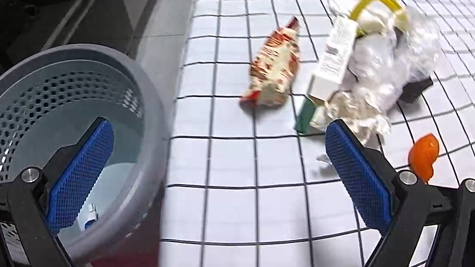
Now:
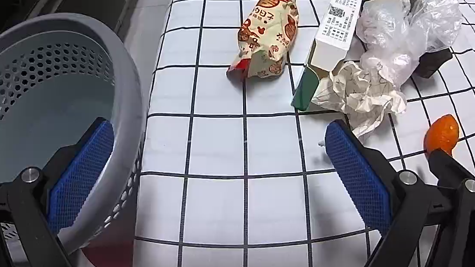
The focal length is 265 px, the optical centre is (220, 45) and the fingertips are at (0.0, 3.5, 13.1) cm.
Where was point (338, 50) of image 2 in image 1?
[332, 83]
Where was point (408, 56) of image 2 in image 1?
[392, 86]
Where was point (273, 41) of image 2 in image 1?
[278, 76]
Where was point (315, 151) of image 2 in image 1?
[313, 165]
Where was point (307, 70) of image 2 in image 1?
[307, 99]
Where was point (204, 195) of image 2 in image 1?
[222, 202]
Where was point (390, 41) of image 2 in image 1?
[377, 74]
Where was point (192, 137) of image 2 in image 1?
[211, 156]
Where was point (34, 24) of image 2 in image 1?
[58, 52]
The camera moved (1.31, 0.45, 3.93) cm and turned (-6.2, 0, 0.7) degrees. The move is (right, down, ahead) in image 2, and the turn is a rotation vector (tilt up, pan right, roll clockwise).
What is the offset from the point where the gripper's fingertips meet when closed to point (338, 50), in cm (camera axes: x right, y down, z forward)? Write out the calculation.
Same point in image 1: (332, 83)
Lens distortion: small
Corrected for the turn = (332, 83) rotated by (6.2, 0, -0.7) degrees = (331, 53)
Shift in x = 331 - 338 = -7 px, too small to triangulate
Estimated depth ≈ 16.3 cm
Right of the camera ≈ 7.8 cm
Down from the camera ≈ 0.3 cm
Offset = (right, down, depth) - fingertips = (7.8, 0.3, 16.3) - (0.0, 3.5, 13.1) = (7.8, -3.2, 3.2) cm
If I closed now, would that point be between the fingertips? no
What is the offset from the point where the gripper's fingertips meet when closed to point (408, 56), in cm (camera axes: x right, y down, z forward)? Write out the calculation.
Same point in image 1: (392, 86)
Lens distortion: too large to triangulate
Estimated depth ≈ 16.3 cm
Right of the camera ≈ 14.2 cm
Down from the camera ≈ 0.8 cm
Offset = (right, down, depth) - fingertips = (14.2, 0.8, 16.3) - (0.0, 3.5, 13.1) = (14.2, -2.7, 3.2) cm
If I closed now, would that point be between the fingertips? no
